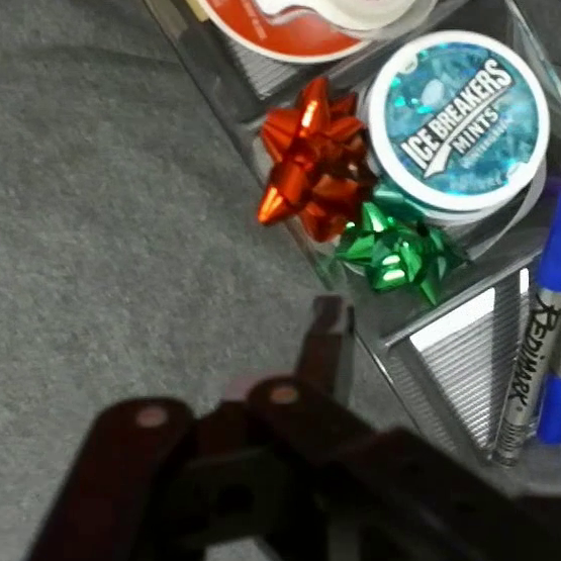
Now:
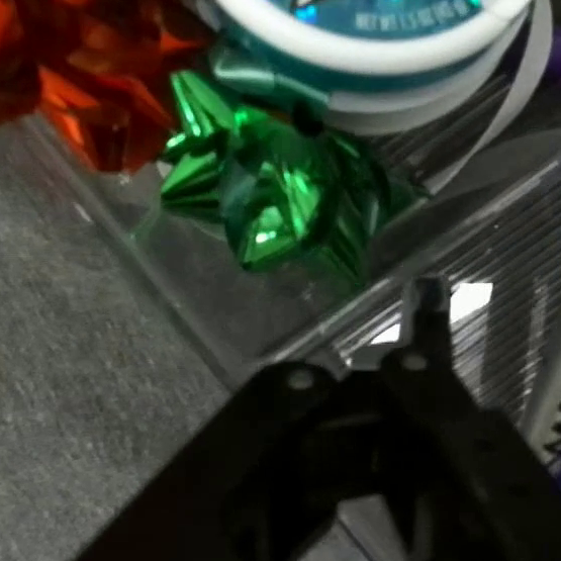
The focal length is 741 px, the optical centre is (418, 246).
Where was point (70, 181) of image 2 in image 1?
[293, 240]
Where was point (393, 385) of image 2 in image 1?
on the gripper
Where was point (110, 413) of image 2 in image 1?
hidden
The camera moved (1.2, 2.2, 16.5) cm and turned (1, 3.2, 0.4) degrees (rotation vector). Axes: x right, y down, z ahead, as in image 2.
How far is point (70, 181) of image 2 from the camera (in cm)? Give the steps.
Same point in image 1: (293, 240)
Lens distortion: small
Corrected for the turn = (293, 240) rotated by (-1, -3.2, -0.4) degrees = (250, 254)
Parallax in x = 250 − 70 = 180 px
Pixels from centre = 250 − 418 = -168 px
Depth = (focal length × move right − pixels from centre × move ahead) / parallax = (741 × 1.2 − (-168) × 16.5) / 180 = (889.2 − (-2772)) / 180 = 3661.2 / 180 = 20.3 cm
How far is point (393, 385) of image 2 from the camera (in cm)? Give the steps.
Same point in image 1: it moves with the camera, so can't triangulate
Depth ≈ 11.8 cm
